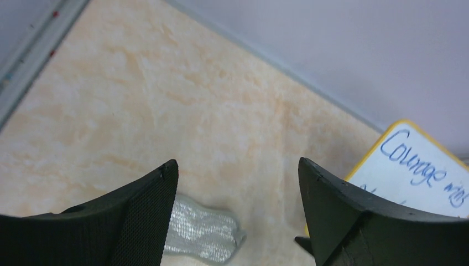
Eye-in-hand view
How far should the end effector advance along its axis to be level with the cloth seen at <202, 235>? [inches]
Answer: Roughly 1.8 inches.
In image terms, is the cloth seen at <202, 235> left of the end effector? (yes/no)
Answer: yes
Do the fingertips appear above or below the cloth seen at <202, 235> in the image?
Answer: Above.
